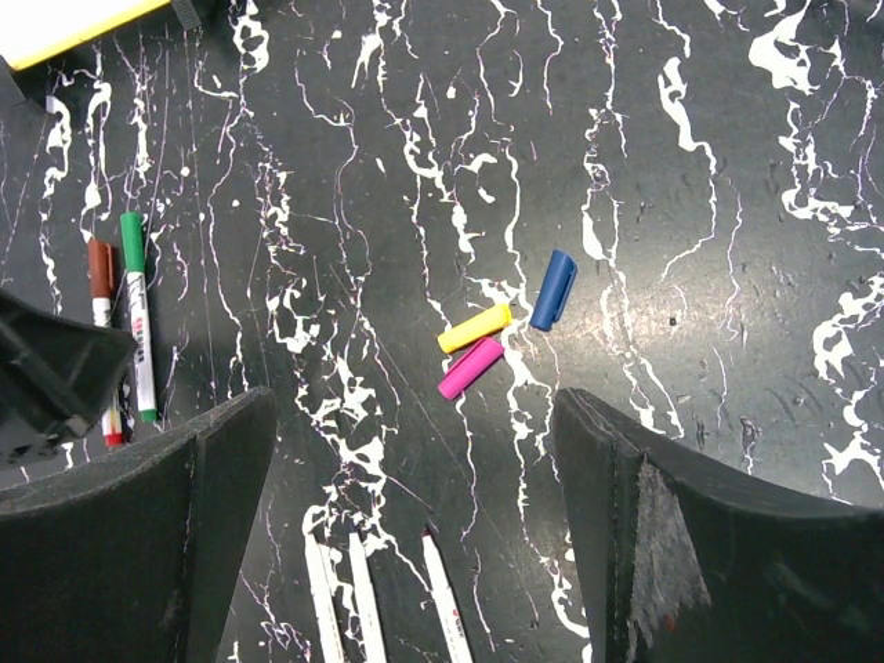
I'm trying to figure out which is closer to the gripper's fingertips, the yellow cap at pixel (x=495, y=318) or the green cap at pixel (x=130, y=221). Which is it?
the yellow cap
Quick check: is the pink-purple cap at pixel (x=486, y=351) more than 9.8 centimetres away from the fingertips on the gripper, as the crow flies? Write 1 for yes and 0 for no.
1
In terms of the image's left and right, which way does the blue cap at pixel (x=562, y=268) go to reach the green cap at pixel (x=130, y=221)?
left
